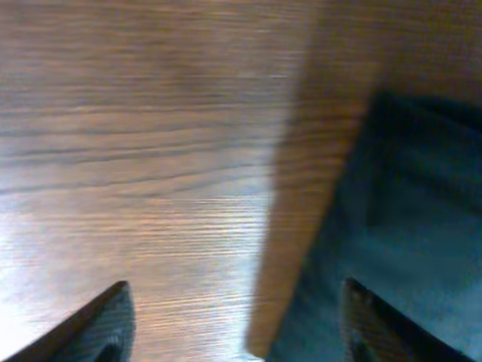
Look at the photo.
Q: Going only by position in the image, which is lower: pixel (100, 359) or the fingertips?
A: Pixel (100, 359)
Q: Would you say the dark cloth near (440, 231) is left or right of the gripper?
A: right
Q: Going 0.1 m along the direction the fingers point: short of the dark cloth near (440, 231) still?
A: No
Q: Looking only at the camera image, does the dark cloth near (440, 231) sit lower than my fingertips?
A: No
